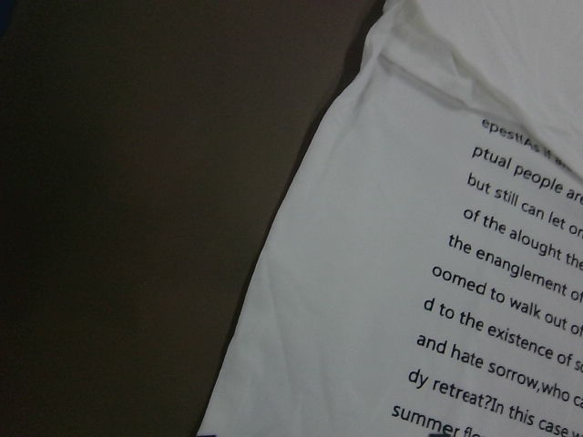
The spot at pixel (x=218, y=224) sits 242mm from the camera.
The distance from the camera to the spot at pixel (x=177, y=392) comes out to 226mm.
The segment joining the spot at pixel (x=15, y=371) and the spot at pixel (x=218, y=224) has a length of 125mm.
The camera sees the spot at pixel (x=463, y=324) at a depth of 269mm.
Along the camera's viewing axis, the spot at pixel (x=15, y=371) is 210mm out.
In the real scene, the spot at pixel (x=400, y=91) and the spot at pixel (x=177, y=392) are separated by 227mm, point to point.
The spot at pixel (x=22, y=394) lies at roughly 209mm from the camera.
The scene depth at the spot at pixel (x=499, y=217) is 286mm.
